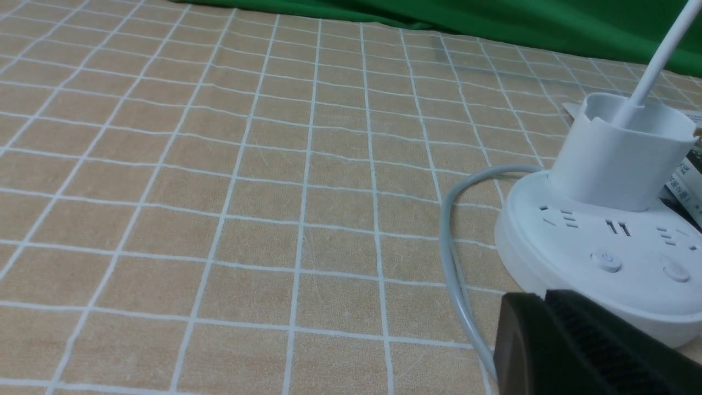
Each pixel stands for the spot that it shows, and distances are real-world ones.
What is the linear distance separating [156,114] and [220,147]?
0.214 feet

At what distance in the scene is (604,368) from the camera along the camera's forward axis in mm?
88

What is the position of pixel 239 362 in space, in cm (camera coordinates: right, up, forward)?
(-5.4, -7.5, 23.5)

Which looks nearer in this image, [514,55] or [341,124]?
[341,124]

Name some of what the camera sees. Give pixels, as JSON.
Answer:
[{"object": "cord", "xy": [455, 274]}]

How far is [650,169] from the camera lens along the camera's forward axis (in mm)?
306

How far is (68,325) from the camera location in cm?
23.7

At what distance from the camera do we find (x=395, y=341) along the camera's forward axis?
257 millimetres

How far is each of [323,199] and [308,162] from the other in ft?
0.14

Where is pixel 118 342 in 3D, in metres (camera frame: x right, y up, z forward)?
(-0.110, -0.065, 0.234)

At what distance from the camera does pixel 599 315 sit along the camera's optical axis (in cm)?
10.2

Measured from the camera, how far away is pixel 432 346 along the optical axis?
0.847 ft

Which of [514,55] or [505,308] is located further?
[514,55]

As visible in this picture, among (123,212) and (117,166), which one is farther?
(117,166)

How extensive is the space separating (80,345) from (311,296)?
11.2 centimetres

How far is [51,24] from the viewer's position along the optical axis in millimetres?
476

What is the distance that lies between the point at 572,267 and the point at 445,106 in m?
0.24

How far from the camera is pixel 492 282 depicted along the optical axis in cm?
30.1
